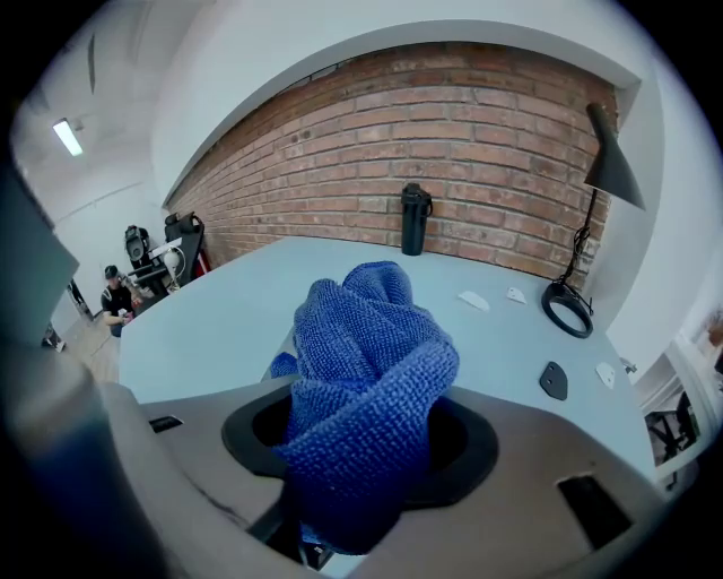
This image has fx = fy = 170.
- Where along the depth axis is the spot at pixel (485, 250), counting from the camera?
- ~18.2 inches.
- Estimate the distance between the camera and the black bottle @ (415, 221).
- ~18.3 inches.
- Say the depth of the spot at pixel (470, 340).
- ~9.4 inches.
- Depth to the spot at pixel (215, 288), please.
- ~16.3 inches.
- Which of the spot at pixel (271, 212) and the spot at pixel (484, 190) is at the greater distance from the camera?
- The spot at pixel (271, 212).
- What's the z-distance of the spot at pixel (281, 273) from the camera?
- ~18.4 inches.
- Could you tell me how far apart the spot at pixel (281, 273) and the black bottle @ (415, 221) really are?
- ~16.4 inches.
